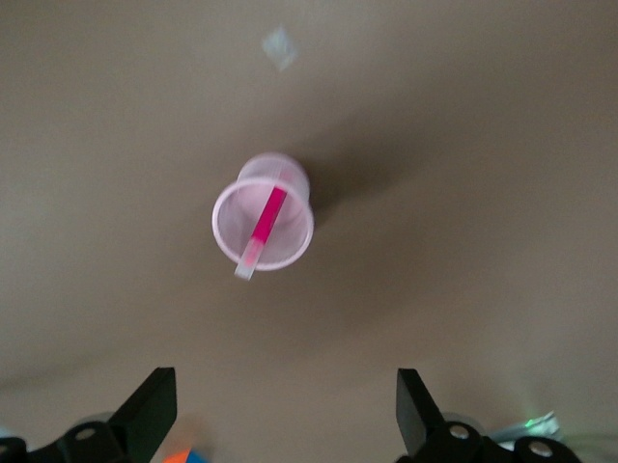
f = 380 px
the pink cup @ [244, 218] camera depth:
383 mm
the spot at pixel [215, 365] camera depth:
540 mm
the spot at pixel [30, 432] camera depth:
614 mm
the spot at pixel [328, 96] camera depth:
368 mm
the spot at pixel [506, 211] camera depth:
424 mm
